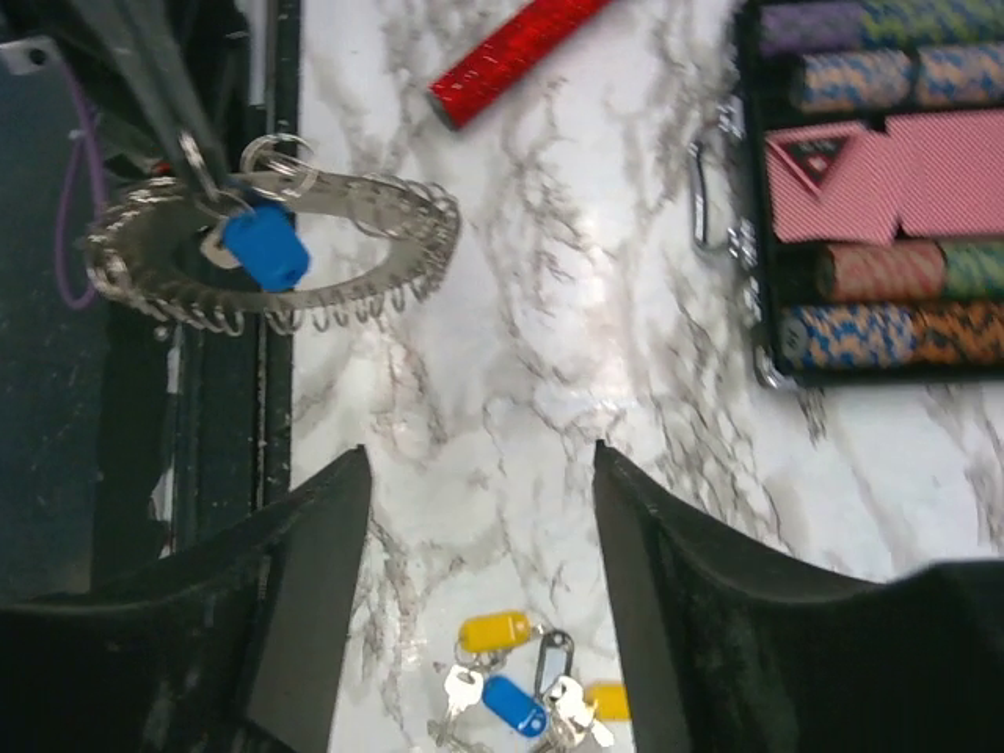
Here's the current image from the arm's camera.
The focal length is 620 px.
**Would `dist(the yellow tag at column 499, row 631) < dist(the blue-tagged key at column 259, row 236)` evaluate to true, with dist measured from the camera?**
no

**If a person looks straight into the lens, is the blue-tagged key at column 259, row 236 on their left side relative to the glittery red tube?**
no

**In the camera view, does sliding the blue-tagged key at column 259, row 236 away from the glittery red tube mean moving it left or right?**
left

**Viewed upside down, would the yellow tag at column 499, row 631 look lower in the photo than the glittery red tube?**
no

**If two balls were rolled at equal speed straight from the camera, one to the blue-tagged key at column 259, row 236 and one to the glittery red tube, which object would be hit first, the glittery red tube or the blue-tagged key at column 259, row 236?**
the blue-tagged key

